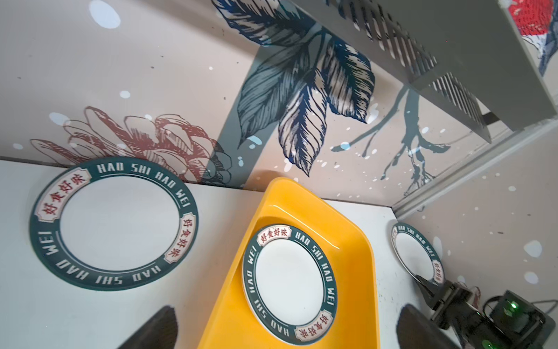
Pixel [427, 204] has a depth from the camera of 73 centimetres.
Comparing how far pixel [350, 201] and pixel [509, 106] are from the camera, the farther is pixel [350, 201].
Between pixel [122, 309] and pixel [281, 160], the one closer to the camera is pixel [122, 309].
